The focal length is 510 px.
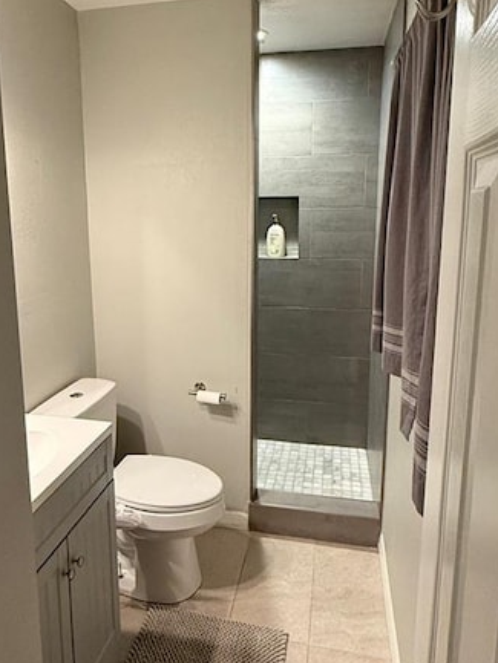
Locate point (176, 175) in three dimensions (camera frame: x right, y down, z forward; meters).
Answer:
(-0.33, -0.70, 2.18)

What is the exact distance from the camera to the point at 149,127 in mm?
2150

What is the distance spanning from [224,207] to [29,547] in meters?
1.58

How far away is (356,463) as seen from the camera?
310 cm

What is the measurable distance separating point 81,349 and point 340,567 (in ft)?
4.85

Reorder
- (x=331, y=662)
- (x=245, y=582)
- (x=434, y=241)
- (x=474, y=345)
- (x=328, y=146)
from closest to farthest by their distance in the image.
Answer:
(x=474, y=345), (x=434, y=241), (x=331, y=662), (x=245, y=582), (x=328, y=146)

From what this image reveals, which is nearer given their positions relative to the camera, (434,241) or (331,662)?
(434,241)

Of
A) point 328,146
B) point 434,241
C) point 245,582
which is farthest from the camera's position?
point 328,146

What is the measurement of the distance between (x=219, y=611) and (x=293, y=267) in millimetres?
1832

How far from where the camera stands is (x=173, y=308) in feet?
7.67

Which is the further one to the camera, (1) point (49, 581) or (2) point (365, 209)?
(2) point (365, 209)

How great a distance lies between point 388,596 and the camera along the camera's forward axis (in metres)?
2.04

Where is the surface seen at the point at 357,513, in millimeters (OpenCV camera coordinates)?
(477, 808, 2426)

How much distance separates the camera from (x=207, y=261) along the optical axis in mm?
2251

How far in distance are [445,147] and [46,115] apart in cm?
153

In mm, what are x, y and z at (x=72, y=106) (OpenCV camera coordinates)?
(-771, -986, 2088)

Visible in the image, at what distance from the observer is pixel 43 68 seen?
73.0 inches

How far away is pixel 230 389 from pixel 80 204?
3.56 feet

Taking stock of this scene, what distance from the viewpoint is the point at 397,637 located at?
1.79 meters

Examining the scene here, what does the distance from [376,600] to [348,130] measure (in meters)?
2.27

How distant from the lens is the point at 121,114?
2151 mm

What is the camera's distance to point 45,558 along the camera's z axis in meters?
1.20

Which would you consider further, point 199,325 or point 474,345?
point 199,325
